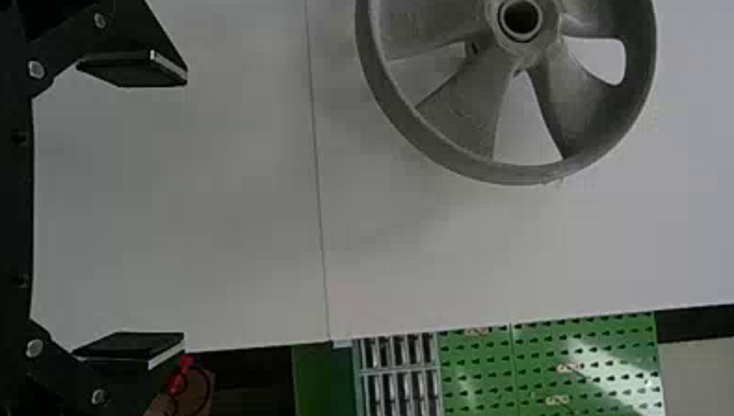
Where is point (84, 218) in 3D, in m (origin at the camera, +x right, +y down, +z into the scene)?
(-0.309, 0.011, 0.437)

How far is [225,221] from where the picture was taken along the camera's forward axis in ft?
1.449

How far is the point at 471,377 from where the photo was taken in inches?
49.82

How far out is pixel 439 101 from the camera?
1.175 ft

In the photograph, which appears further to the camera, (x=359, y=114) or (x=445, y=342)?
(x=445, y=342)

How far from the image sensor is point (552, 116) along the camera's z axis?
1.249 feet

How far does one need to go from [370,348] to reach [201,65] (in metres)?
0.905

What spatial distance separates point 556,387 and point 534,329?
0.199 metres

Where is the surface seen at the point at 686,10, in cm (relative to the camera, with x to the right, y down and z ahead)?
(38.1, -23.6, 47.1)

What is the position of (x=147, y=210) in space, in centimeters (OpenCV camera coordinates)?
(-24.1, 0.3, 44.0)

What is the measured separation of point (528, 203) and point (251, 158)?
31.4cm

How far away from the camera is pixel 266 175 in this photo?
447 millimetres

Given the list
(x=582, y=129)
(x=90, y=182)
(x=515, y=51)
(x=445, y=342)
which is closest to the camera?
(x=515, y=51)

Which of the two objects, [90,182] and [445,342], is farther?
[445,342]

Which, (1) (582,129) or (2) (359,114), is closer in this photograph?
(1) (582,129)

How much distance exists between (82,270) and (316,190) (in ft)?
0.879

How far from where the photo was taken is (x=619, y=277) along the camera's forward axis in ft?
1.463

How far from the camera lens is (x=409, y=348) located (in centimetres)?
113.8

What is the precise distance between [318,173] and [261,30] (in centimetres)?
17.9

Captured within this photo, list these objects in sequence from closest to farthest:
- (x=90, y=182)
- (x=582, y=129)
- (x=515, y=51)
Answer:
1. (x=515, y=51)
2. (x=582, y=129)
3. (x=90, y=182)

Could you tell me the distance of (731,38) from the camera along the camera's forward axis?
47.0cm

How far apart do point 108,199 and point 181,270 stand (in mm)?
112

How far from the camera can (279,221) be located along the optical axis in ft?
1.455
